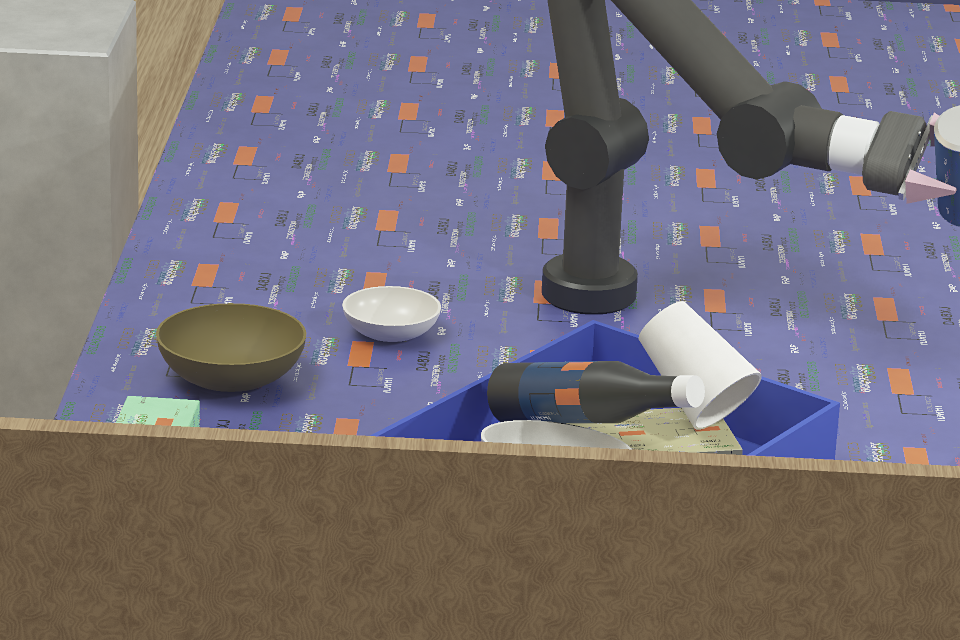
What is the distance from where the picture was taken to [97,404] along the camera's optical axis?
118.03 inches

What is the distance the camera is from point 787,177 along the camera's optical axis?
3.665 metres

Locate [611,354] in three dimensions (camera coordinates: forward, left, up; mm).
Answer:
(3044, -137, -36)

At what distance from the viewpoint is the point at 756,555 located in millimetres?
2228

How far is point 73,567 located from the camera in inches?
88.92

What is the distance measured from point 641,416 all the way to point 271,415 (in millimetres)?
381

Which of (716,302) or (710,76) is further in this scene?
(716,302)

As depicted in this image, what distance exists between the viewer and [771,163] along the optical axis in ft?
9.915

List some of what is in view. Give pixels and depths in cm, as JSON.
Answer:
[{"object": "cup", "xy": [700, 357], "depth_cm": 285.2}]

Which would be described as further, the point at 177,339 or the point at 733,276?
the point at 733,276

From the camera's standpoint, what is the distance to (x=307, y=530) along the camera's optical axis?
2236mm

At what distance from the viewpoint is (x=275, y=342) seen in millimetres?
3102

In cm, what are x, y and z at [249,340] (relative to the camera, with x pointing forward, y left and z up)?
(311.4, 24.5, -2.2)

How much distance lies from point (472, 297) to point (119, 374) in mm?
437

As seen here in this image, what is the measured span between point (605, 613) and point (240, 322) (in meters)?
0.960

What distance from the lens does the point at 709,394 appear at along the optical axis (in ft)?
9.308

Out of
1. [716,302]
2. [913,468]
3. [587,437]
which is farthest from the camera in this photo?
[716,302]

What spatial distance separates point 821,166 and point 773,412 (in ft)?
0.899
